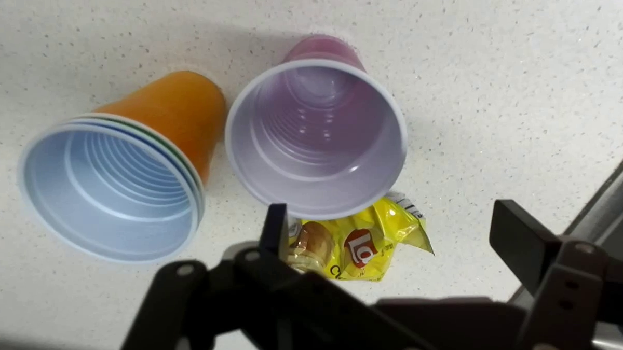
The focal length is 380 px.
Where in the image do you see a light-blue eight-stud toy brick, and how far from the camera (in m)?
I don't see a light-blue eight-stud toy brick.
